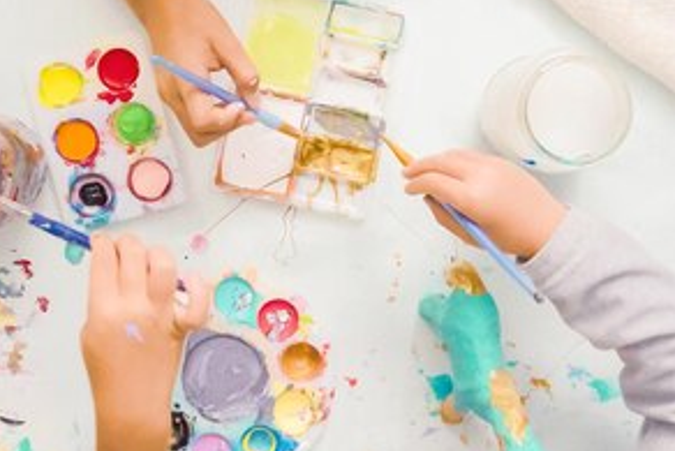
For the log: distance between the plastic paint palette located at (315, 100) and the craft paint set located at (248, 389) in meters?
Roughly 0.23 meters

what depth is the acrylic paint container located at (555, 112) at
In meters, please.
Roughly 1.22 meters

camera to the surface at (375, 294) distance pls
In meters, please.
Roughly 1.26 meters

